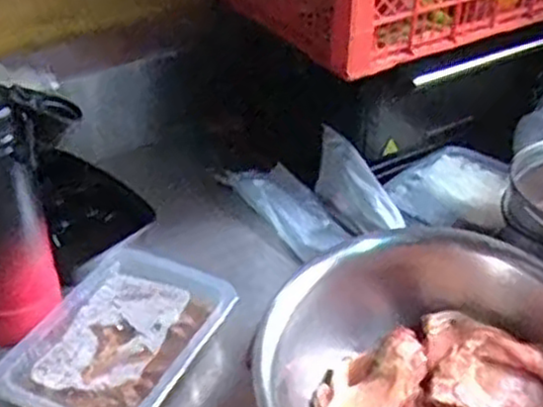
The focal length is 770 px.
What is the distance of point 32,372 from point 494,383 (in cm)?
37.1

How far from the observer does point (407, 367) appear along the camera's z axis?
0.619 metres

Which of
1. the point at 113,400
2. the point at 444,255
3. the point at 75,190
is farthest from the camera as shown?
the point at 75,190

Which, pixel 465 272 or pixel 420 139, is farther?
pixel 420 139

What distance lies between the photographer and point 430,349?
638 mm

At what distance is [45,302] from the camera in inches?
28.09

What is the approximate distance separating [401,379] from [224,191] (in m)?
0.362

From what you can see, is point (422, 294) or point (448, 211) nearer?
point (422, 294)

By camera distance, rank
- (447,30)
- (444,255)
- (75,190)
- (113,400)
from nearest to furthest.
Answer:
(113,400), (444,255), (447,30), (75,190)

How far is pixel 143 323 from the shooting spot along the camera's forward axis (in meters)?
0.691

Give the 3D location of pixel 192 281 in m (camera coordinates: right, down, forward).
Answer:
(-0.073, 0.072, 0.726)

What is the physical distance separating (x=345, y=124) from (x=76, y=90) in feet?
1.044

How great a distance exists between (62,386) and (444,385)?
302 millimetres

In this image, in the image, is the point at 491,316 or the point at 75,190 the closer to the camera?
the point at 491,316

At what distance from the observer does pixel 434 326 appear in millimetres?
665

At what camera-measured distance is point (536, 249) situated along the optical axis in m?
0.679

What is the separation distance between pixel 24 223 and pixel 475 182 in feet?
1.604

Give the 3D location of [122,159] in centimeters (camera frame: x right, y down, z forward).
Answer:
(-17.7, -5.2, 92.4)

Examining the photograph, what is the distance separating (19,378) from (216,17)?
1.499 feet

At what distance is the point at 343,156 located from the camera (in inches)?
33.76

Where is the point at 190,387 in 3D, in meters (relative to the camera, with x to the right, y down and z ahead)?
(-0.072, 0.163, 0.696)

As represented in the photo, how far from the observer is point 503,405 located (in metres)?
0.596

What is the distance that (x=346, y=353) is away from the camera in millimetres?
683
